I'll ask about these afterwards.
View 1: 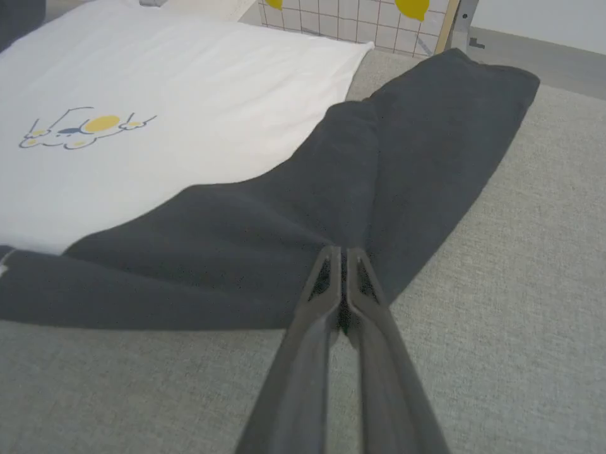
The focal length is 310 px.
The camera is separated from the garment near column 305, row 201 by 7.4 in.
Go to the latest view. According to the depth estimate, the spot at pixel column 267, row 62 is 11.3 in from the camera.
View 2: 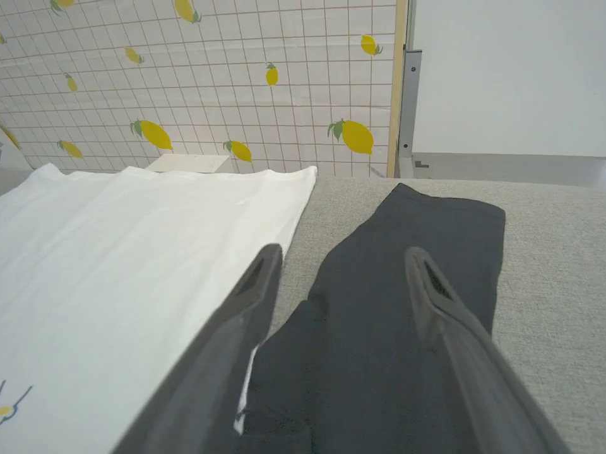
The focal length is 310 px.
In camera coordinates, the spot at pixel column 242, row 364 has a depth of 2.9 in.
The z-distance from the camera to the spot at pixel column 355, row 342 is 6.6 in.
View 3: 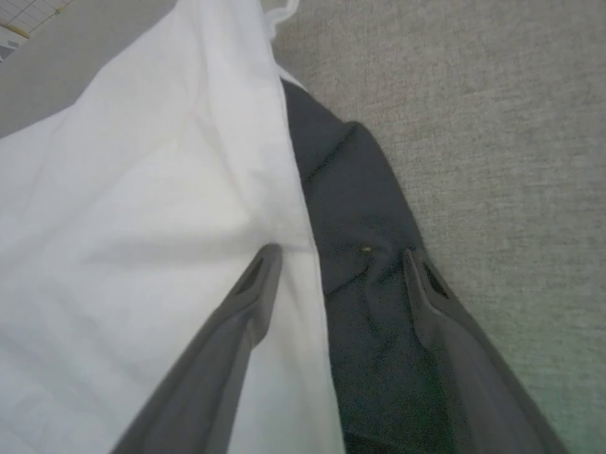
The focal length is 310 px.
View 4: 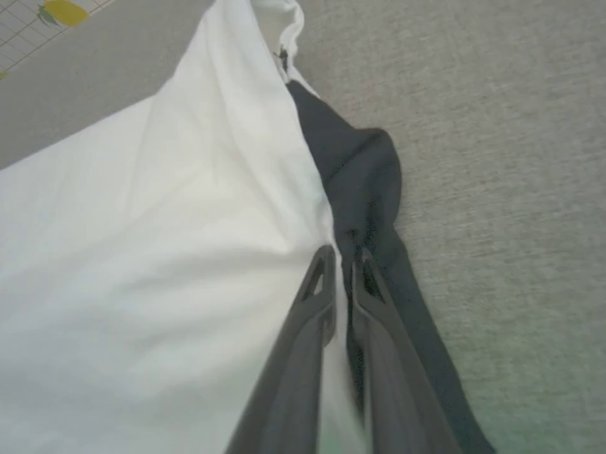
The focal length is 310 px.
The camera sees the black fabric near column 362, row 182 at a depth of 4.2 in.
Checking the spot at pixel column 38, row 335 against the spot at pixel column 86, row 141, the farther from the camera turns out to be the spot at pixel column 86, row 141.
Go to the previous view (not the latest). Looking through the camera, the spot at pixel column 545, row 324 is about 2.9 in away.
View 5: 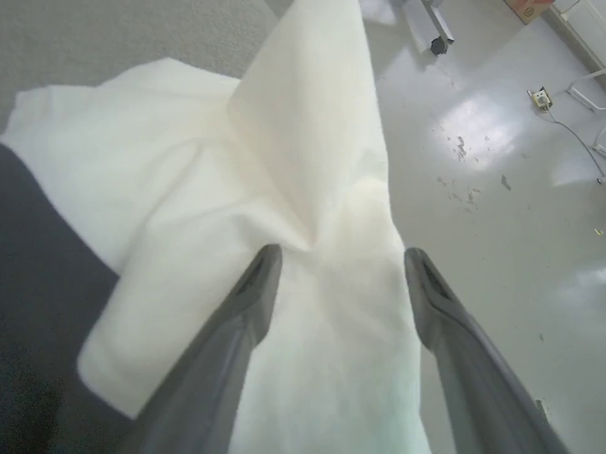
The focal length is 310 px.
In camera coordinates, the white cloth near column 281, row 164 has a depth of 4.8 in.
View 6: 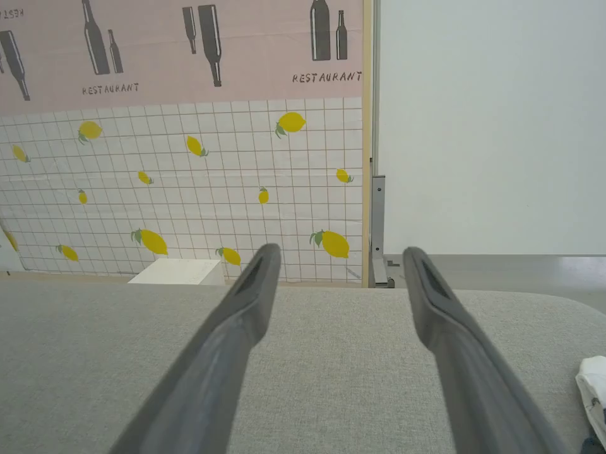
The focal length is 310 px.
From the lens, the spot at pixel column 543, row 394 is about 9.8 in away.
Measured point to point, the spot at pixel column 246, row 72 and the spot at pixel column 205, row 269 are 22.5 in apart.
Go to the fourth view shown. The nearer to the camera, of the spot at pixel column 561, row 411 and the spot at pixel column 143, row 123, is the spot at pixel column 561, row 411.
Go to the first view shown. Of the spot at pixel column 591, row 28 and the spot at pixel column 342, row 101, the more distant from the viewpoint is the spot at pixel column 591, row 28.
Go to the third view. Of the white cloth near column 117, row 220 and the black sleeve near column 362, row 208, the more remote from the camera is the white cloth.
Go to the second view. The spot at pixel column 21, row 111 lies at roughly 40.1 in from the camera.
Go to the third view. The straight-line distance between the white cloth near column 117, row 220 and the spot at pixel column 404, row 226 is 5.2 in.
